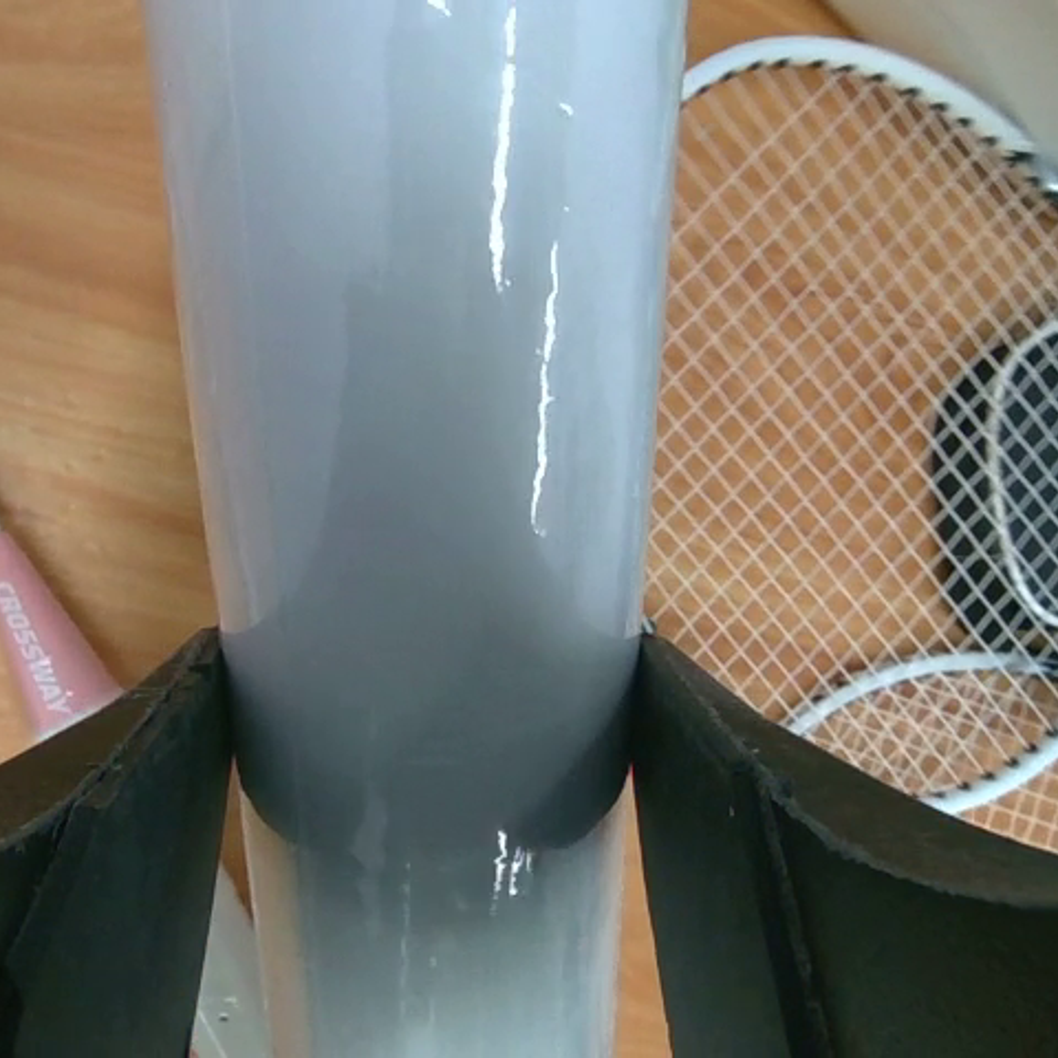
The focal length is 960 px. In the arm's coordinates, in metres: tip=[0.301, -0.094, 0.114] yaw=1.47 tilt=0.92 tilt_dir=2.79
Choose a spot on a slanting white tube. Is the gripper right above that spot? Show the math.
Slanting white tube: pixel (417, 144)
Going straight down, the gripper lands at: (436, 649)
Error right in the image: about -0.021 m
Error up in the image: about 0.055 m
Image right, in the arm's axes = (cos(yaw), sin(yaw)) = (cos(1.47), sin(1.47)) = (0.101, 0.995)
Image up, in the arm's axes = (-sin(yaw), cos(yaw)) = (-0.995, 0.101)
Move = error right * image right + error up * image up = -0.021 * (0.101, 0.995) + 0.055 * (-0.995, 0.101) = (-0.057, -0.015) m
New position = tip + move = (0.301, -0.094) + (-0.057, -0.015) = (0.244, -0.109) m
Length of the move = sqrt((-0.057)^2 + (-0.015)^2) = 0.059 m
Lined up (within 0.02 m)? 0.059 >= 0.02, so no
